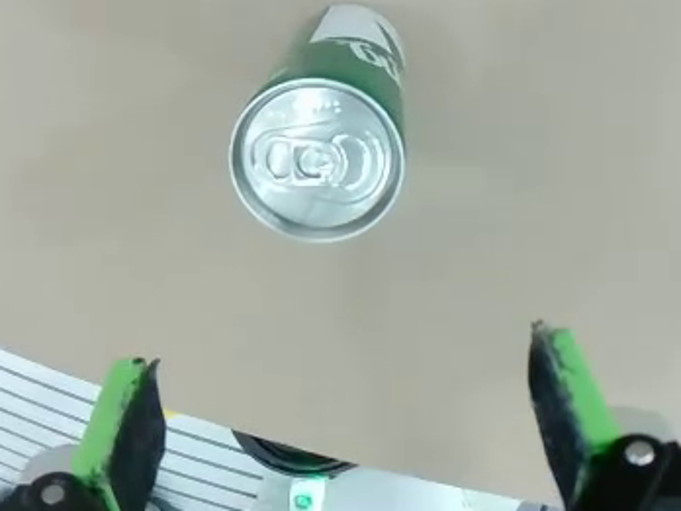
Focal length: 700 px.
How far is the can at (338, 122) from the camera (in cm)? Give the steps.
Real span ≈ 4.9 cm
Edges: (237, 122), (404, 122)
Span in pixels = 404 − 237 = 167 px
Depth = focal length × real span / span in pixels = 700 × 4.9 / 167 = 20.5 cm
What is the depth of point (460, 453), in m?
0.422
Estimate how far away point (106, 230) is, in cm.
37.2
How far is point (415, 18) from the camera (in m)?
0.317
